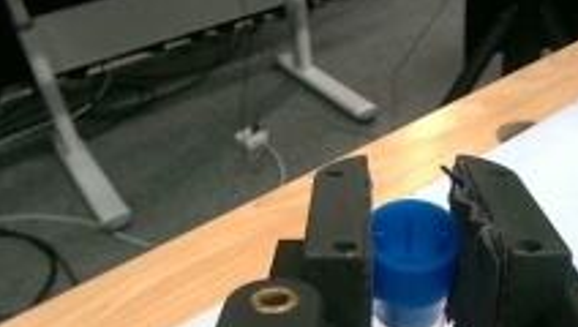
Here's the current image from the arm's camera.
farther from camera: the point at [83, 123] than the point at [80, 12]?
Yes.
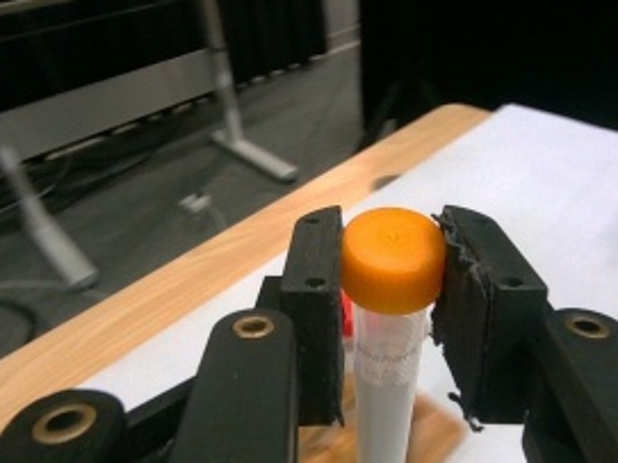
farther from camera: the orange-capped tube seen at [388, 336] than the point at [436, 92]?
No.
